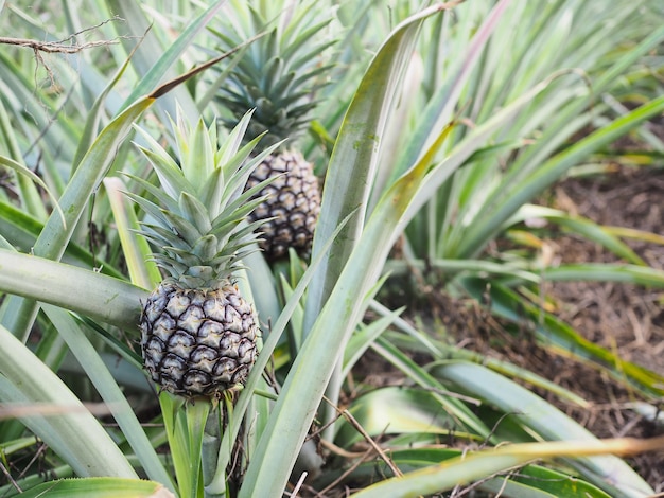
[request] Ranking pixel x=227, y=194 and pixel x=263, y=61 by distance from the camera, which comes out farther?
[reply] I think pixel x=263, y=61.
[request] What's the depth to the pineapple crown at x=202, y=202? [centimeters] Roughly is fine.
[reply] The camera is 82 cm from the pineapple crown at x=202, y=202.
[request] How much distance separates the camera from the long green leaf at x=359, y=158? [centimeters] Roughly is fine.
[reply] Roughly 87 cm from the viewpoint.
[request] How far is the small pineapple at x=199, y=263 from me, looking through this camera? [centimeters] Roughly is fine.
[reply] About 84 cm.
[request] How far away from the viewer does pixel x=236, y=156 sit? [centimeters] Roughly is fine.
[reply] Approximately 83 cm.
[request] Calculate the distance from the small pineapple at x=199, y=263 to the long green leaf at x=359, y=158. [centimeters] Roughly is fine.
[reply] It comes to 18 cm.
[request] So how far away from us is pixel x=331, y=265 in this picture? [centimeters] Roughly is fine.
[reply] 93 cm, roughly.
